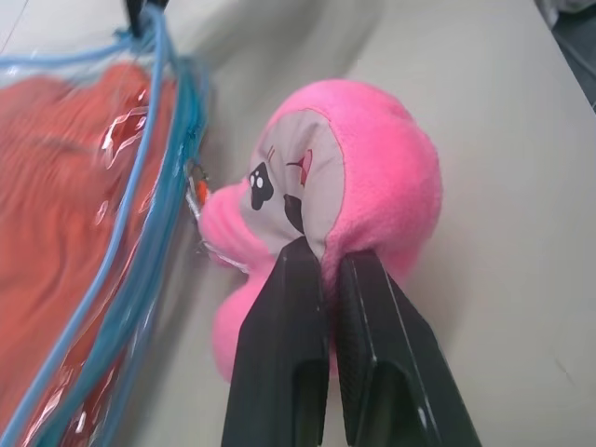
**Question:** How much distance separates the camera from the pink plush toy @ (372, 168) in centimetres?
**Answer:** 8.4cm

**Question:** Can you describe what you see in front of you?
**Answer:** A pink plush toy with a grey face is on a pale surface, right by the tips of my dark gripper. To the left is a clear bag with blue edging and something orange-red inside.

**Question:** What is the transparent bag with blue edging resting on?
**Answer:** The transparent bag is resting on the pale tabletop.

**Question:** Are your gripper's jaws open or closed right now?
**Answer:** Nearly closed, with a narrow gap.

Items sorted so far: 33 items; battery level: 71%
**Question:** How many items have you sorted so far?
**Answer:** I have sorted 33 items so far.

